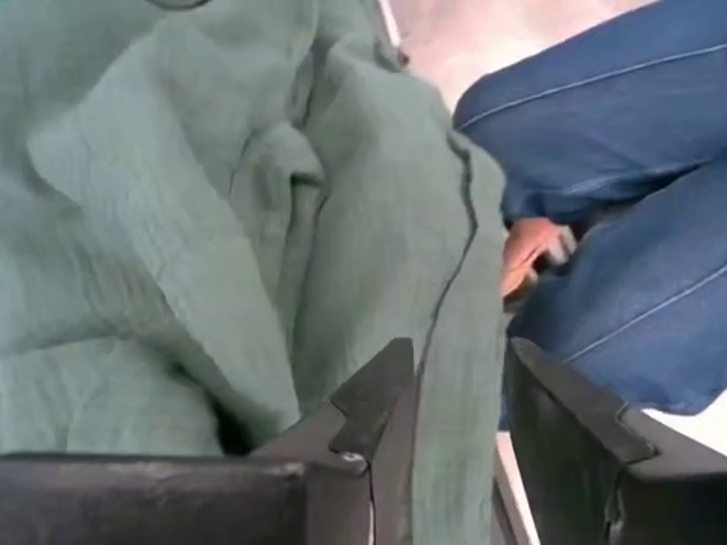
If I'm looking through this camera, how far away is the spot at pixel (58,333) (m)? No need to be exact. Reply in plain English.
About 0.20 metres.
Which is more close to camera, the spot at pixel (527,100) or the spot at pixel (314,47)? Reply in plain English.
Looks like the spot at pixel (314,47).
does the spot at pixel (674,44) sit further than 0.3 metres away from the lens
Yes
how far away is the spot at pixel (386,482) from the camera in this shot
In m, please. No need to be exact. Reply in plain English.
0.07 metres.
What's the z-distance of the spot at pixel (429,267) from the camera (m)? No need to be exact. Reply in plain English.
The camera is 0.23 metres from the spot at pixel (429,267).
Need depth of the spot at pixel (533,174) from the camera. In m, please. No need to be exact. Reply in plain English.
It's 0.48 metres away.
